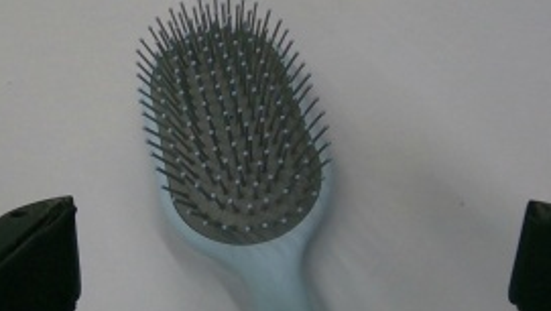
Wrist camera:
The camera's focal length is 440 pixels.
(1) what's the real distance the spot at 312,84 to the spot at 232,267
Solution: 10.0 cm.
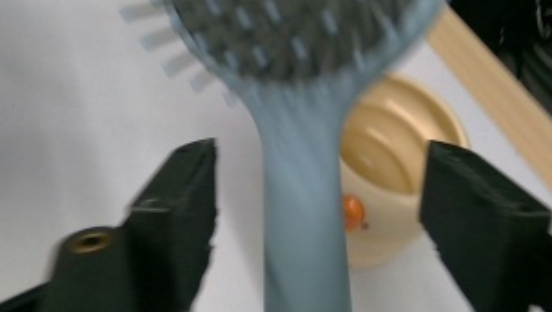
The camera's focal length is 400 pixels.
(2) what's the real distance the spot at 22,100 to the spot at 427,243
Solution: 31.7 cm.
